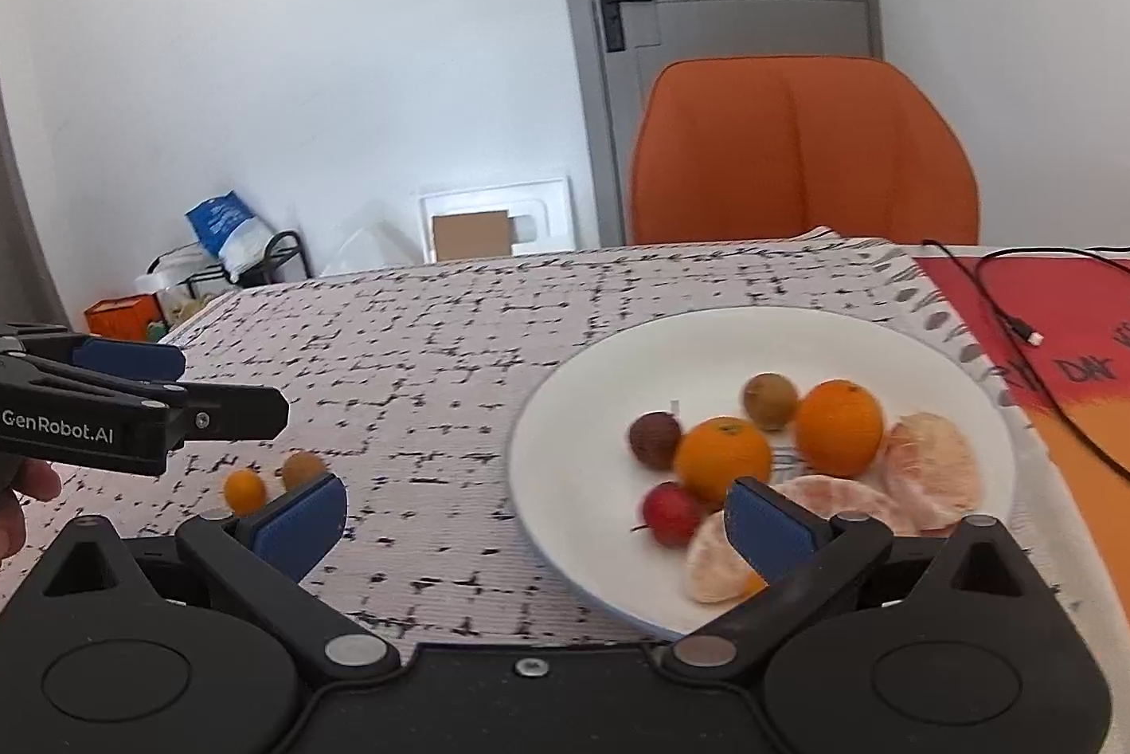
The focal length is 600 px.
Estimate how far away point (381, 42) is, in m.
1.584
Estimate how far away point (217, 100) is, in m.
1.732
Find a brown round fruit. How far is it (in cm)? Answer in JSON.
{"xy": [654, 434], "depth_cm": 24.2}
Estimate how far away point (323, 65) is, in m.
1.639
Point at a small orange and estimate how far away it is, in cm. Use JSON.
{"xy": [840, 416], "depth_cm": 21.0}
